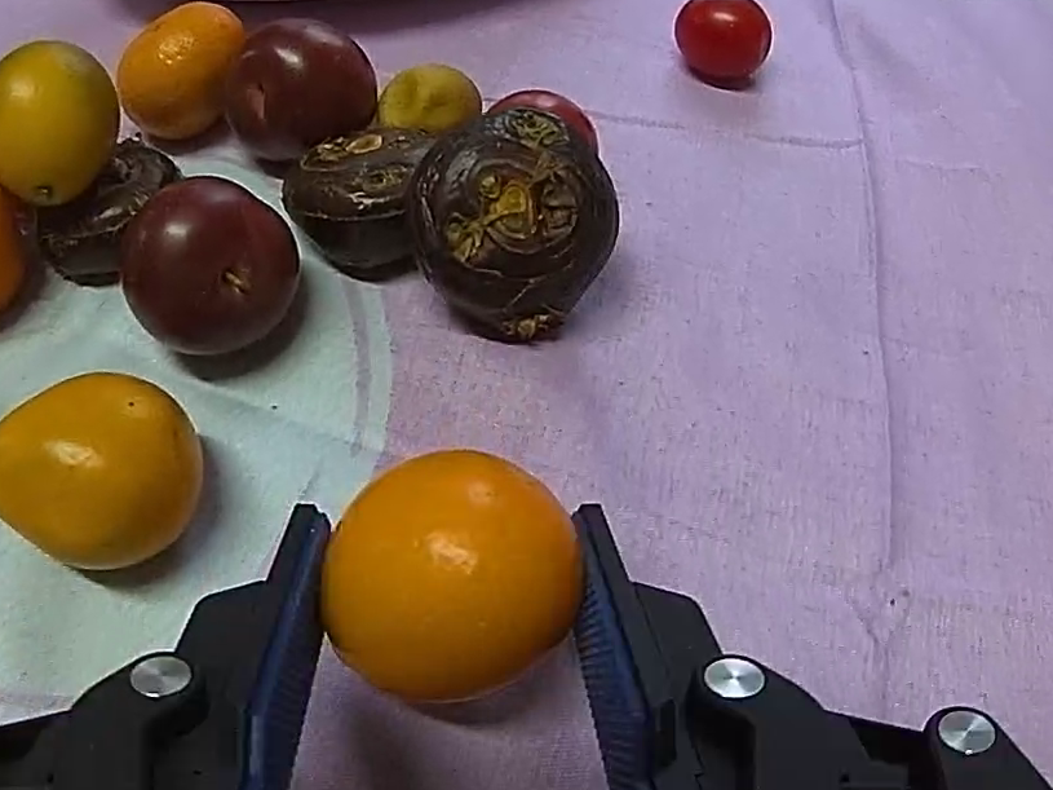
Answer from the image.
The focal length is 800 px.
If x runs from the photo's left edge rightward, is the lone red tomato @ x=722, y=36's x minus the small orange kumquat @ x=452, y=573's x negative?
no
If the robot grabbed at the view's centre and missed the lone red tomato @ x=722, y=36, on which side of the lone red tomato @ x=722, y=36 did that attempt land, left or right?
left
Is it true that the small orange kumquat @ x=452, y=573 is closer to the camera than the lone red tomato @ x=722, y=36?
yes
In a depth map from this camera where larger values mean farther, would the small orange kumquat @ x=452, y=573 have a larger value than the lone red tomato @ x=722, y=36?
no
